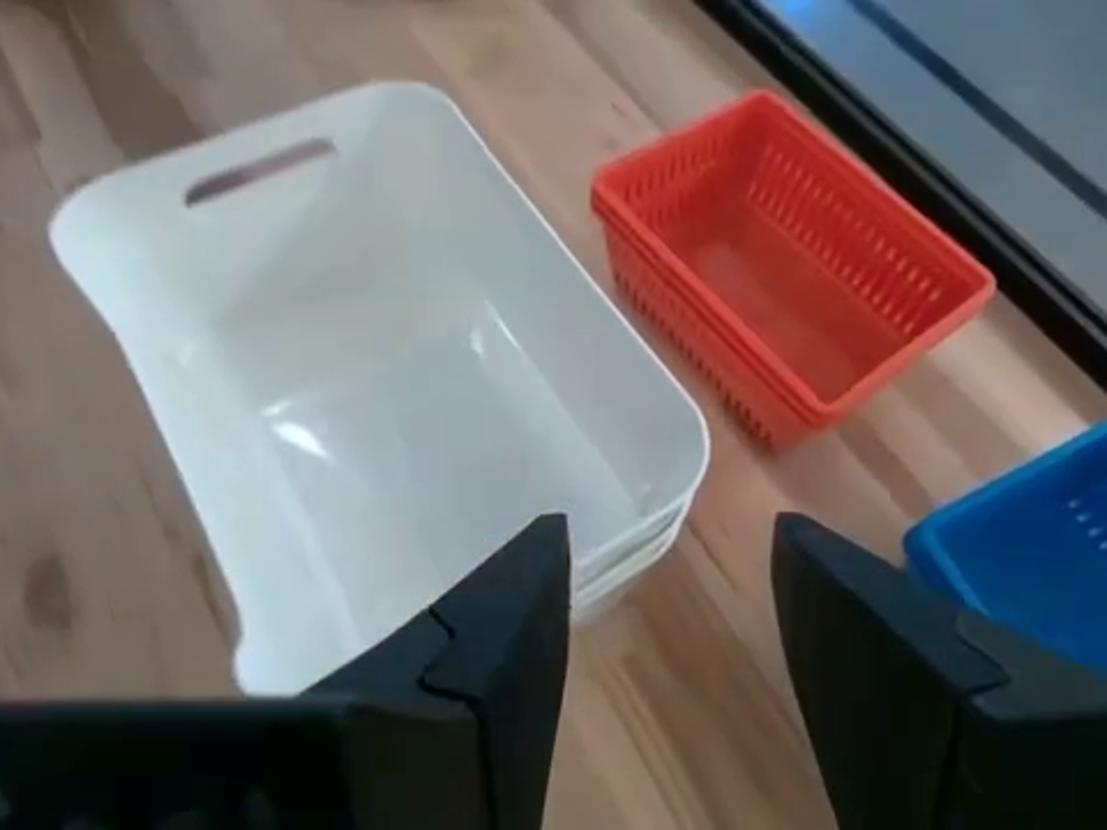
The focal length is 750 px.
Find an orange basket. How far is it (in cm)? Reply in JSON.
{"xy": [803, 280], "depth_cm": 39.8}
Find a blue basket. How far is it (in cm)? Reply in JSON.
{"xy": [1089, 549], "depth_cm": 33.1}
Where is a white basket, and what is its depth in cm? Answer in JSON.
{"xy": [413, 393], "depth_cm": 35.8}
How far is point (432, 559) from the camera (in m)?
0.32
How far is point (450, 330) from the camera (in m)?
0.38
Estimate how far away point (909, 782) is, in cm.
6.9
